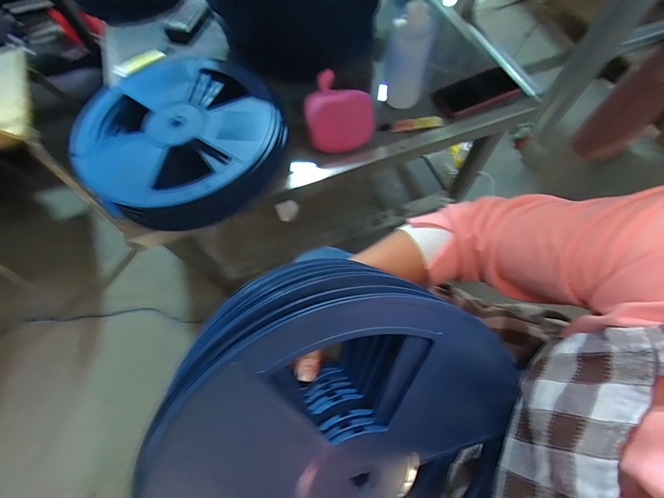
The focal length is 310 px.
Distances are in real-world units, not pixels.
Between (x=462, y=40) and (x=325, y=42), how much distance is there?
0.356 meters

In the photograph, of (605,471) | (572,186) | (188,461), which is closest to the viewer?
(605,471)

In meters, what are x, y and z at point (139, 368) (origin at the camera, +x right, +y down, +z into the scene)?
(-0.567, 0.352, 0.915)

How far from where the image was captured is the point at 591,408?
20.3 centimetres

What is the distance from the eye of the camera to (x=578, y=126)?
116.8 centimetres

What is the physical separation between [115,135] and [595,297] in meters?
0.672

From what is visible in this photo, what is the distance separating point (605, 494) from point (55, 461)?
43.40 inches

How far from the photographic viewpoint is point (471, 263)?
36.8cm

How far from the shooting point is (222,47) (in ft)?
2.355

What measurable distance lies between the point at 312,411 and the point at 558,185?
5.116 ft

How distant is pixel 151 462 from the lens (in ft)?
0.725

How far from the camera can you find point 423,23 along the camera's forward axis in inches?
20.82

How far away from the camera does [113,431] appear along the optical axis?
836mm

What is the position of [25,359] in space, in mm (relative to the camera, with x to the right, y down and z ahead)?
(-837, 302, 848)

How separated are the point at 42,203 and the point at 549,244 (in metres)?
1.486

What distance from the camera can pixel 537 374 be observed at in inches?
10.83

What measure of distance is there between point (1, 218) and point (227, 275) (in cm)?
88.2

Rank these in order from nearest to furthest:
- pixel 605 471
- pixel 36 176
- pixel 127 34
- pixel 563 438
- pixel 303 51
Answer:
pixel 605 471, pixel 563 438, pixel 303 51, pixel 127 34, pixel 36 176

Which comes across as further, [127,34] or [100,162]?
[127,34]

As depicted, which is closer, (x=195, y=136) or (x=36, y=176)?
(x=195, y=136)

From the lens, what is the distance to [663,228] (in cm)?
20.4

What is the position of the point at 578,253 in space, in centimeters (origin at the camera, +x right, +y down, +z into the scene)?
(20.1, 0.4, 25.3)
